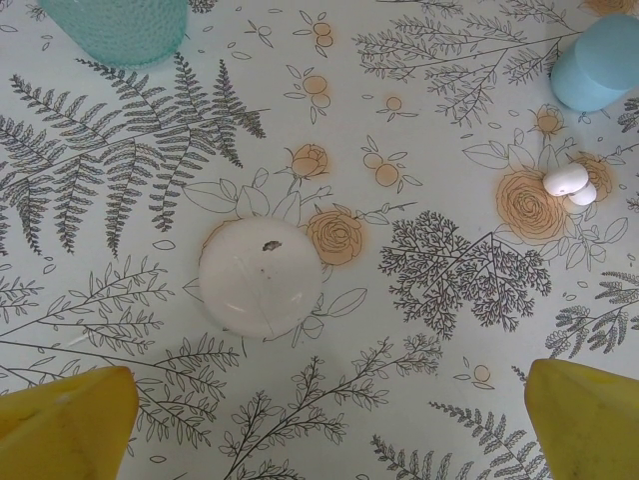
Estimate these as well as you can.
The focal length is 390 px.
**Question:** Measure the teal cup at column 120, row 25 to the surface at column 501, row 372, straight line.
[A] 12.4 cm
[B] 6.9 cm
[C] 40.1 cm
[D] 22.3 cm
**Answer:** D

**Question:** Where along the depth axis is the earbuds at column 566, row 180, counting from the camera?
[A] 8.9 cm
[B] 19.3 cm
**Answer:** B

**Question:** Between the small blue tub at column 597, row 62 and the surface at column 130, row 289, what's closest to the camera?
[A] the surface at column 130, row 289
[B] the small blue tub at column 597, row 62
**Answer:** A

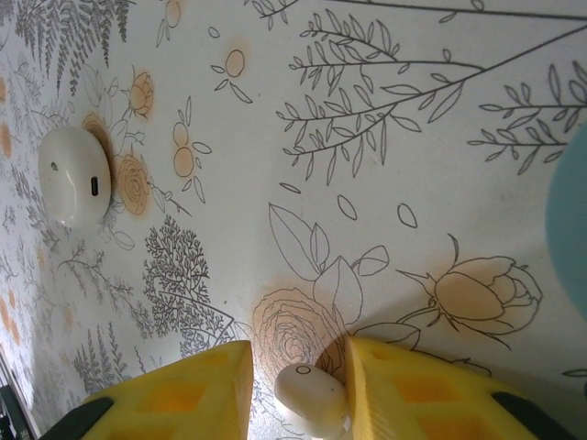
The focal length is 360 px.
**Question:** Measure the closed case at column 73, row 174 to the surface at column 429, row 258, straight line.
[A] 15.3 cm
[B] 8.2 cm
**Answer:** A

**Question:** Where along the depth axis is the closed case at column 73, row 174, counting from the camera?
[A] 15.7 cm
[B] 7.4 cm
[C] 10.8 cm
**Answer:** A

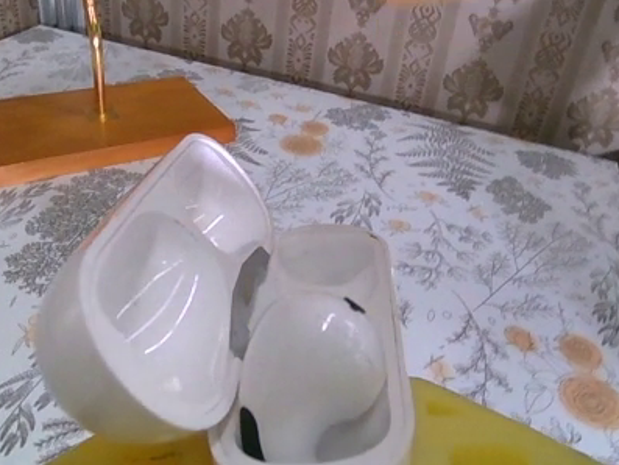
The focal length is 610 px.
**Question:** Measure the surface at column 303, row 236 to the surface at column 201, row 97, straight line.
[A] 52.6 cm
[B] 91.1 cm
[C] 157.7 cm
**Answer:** A

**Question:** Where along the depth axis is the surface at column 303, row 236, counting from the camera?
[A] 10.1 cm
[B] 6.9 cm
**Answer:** A

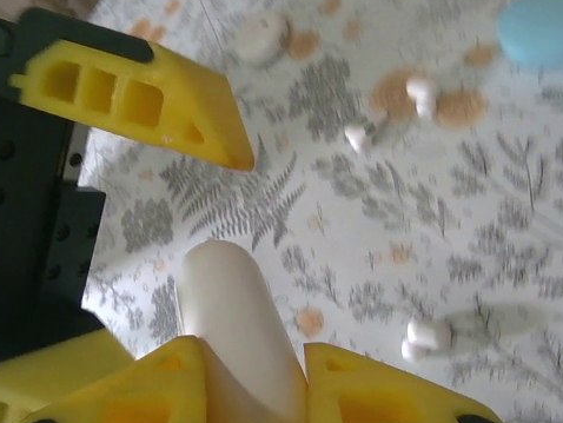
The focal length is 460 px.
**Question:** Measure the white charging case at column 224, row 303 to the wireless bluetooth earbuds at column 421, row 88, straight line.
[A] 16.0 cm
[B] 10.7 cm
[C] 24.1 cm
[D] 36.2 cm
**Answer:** C

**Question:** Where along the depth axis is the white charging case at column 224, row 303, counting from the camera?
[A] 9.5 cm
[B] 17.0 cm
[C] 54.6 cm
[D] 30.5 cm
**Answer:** A

